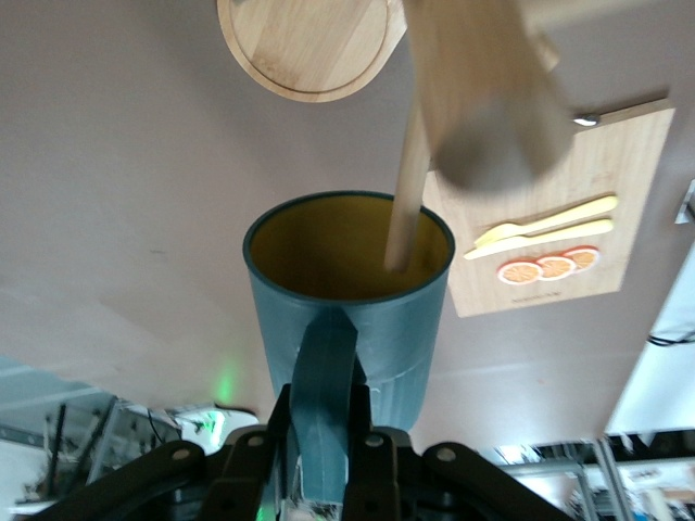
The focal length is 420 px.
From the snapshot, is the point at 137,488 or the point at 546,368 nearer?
the point at 137,488

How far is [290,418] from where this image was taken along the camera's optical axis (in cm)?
13.2

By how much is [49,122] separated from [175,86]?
13.6 centimetres

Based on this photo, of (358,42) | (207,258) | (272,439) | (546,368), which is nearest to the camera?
(272,439)

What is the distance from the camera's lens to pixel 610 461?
134.5 cm

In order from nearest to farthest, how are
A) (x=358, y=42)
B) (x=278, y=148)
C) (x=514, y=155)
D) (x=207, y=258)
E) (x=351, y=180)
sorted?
(x=514, y=155), (x=358, y=42), (x=278, y=148), (x=351, y=180), (x=207, y=258)

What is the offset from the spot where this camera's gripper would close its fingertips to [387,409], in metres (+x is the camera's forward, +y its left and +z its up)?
(0.004, -0.025, 0.004)

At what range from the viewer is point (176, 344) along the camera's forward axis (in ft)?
2.585

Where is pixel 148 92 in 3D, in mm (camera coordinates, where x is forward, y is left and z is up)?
(375, 182, 155)

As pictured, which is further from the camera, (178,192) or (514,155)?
(178,192)

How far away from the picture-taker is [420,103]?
10.3 cm

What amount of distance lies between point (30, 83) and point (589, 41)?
1.566ft

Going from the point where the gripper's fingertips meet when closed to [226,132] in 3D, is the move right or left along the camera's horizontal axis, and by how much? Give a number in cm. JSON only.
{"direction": "left", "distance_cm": 11.2}

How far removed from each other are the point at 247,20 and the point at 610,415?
1.358 meters

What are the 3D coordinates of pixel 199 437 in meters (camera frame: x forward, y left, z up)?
(1.108, 0.402, -0.457)

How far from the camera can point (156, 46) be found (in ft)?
1.120

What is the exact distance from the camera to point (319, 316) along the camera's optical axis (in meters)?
0.137

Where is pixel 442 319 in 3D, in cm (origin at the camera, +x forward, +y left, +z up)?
(72.2, -15.7, -9.3)

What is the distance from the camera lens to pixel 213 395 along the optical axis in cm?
101.1

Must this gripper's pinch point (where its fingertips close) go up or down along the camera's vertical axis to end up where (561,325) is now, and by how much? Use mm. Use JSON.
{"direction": "down", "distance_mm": 44}

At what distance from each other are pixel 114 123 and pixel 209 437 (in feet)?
3.010

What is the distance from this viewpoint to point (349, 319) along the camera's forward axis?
0.136 metres

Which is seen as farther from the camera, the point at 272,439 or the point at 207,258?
the point at 207,258

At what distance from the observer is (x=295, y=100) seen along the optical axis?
0.372 metres

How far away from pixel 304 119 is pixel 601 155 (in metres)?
0.296

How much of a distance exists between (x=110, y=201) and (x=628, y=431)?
158.2 centimetres

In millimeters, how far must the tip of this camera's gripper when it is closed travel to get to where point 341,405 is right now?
48
